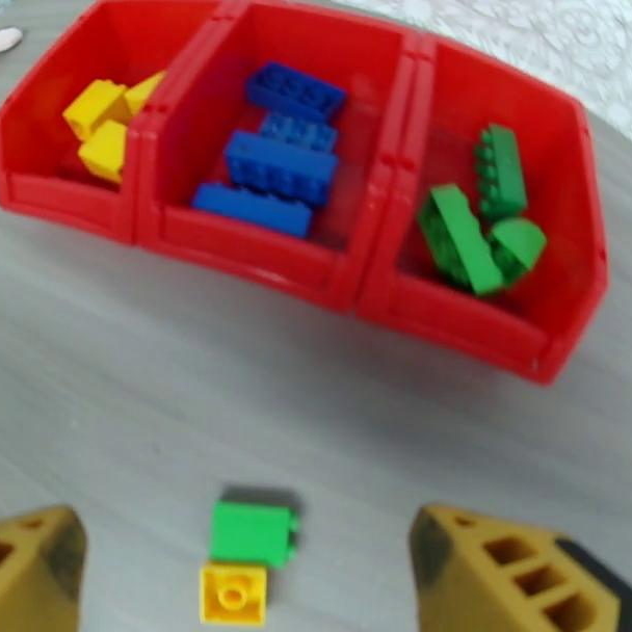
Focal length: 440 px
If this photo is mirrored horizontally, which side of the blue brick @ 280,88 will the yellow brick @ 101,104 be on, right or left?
right
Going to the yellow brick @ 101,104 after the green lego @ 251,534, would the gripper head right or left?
left
